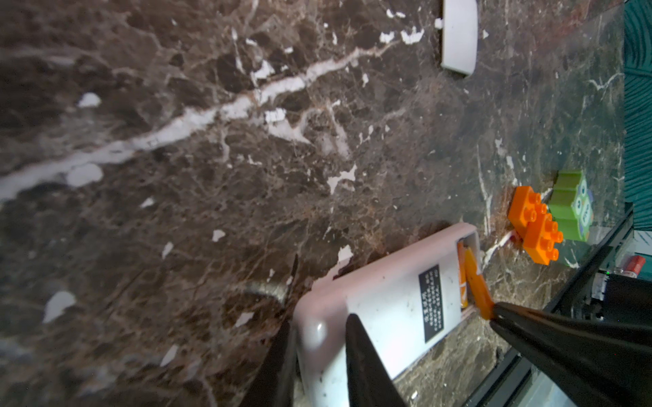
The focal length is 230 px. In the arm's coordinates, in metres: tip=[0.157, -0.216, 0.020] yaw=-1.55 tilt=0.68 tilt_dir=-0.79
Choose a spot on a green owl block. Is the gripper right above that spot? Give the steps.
Green owl block: at (571, 199)
Spot straight below the gripper: (316, 328)
Error right in the picture ~ 0.296 m
Error up in the picture ~ 0.043 m
Picture right, in the arm's axes = (cos(yaw), sin(yaw)) = (cos(-1.55), sin(-1.55)) = (0.021, -1.000)
Picture up, in the arm's axes = (-sin(yaw), cos(yaw)) = (1.000, 0.021)
Move = error right * picture right + error up * picture up = 0.296 * (0.021, -1.000) + 0.043 * (1.000, 0.021) = (0.049, -0.295) m
New position = tip + move = (0.157, -0.216) + (0.049, -0.295) = (0.206, -0.511) m
Distance to move = sqrt(0.049**2 + (-0.295)**2) = 0.299 m
Lined up (within 0.02 m)? 0.299 >= 0.02, so no
